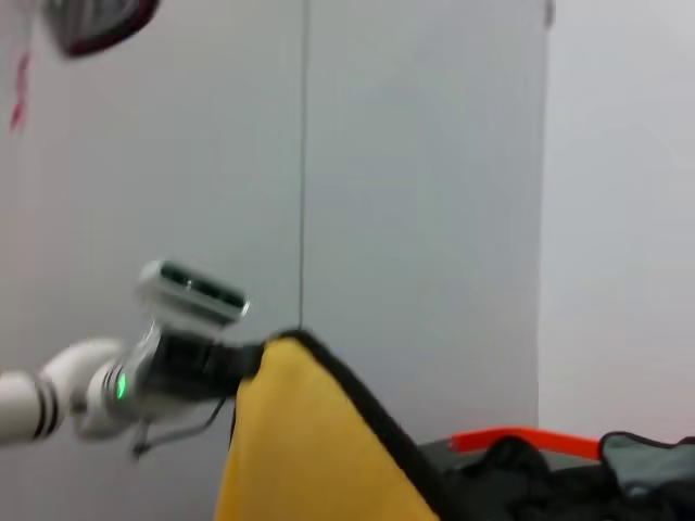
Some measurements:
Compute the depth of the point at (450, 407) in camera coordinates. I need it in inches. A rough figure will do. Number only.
39
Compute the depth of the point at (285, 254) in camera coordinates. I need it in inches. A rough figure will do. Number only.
34
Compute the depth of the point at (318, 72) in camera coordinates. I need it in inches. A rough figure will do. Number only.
35
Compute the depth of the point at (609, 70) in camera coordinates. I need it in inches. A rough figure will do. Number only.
37
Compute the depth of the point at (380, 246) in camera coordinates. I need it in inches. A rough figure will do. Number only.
37
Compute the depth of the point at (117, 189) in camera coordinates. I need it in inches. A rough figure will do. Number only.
31
